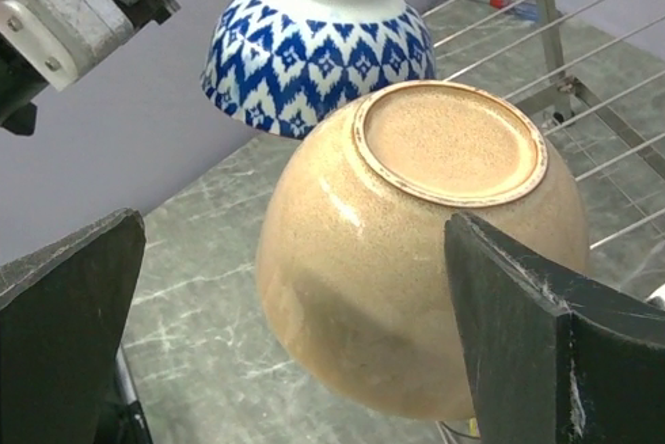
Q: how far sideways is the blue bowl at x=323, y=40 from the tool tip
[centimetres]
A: Right by 0.8 cm.
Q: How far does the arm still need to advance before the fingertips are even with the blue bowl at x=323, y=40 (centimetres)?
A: About 10.6 cm.
